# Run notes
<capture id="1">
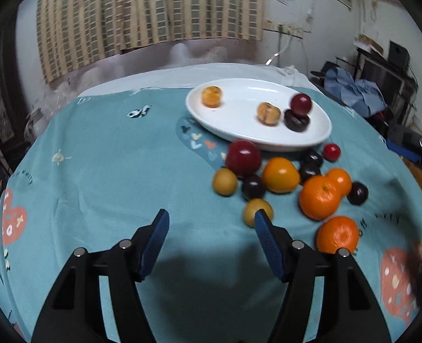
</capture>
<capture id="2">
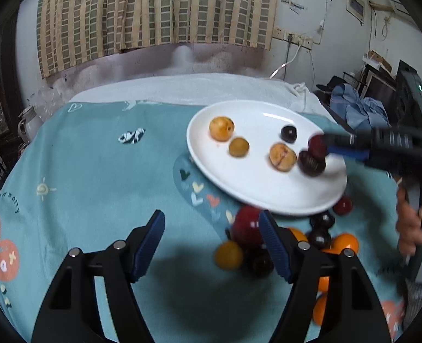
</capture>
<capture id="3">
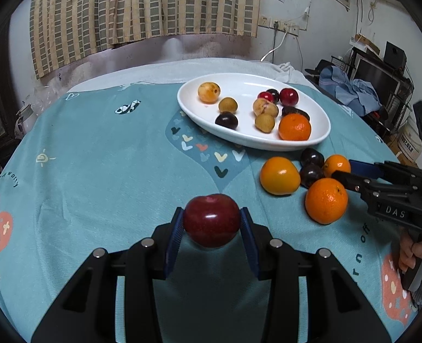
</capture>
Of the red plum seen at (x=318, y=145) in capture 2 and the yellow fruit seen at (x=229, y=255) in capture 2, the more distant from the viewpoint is the red plum.
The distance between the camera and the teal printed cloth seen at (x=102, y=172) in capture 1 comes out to 190 mm.
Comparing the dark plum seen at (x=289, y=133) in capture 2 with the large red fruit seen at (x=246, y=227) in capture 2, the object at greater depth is the dark plum.
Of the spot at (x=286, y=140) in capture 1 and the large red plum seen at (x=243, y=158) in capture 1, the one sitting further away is the spot at (x=286, y=140) in capture 1.
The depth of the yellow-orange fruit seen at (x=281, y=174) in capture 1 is 159 mm.
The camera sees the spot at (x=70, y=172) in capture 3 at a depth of 163 mm.
